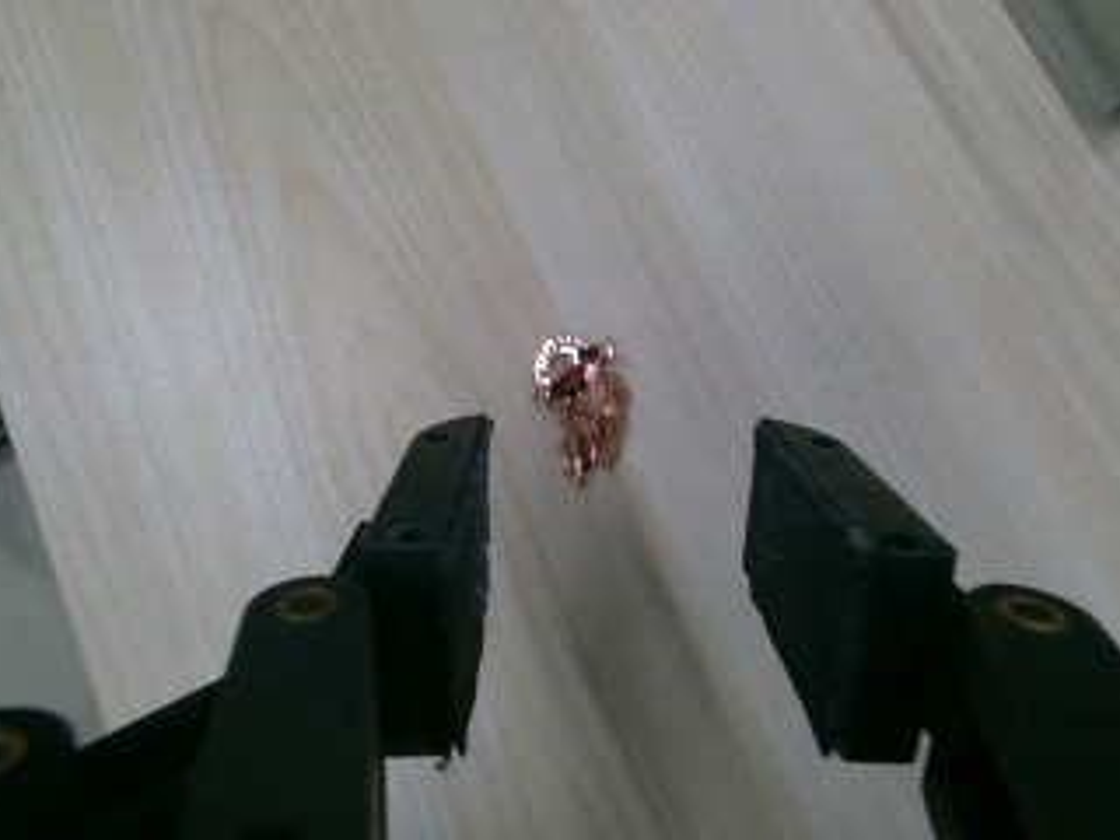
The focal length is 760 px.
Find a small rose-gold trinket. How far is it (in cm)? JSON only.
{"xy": [582, 404], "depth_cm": 14.4}
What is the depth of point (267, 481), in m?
0.14
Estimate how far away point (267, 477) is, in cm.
14.3
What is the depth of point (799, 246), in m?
0.15
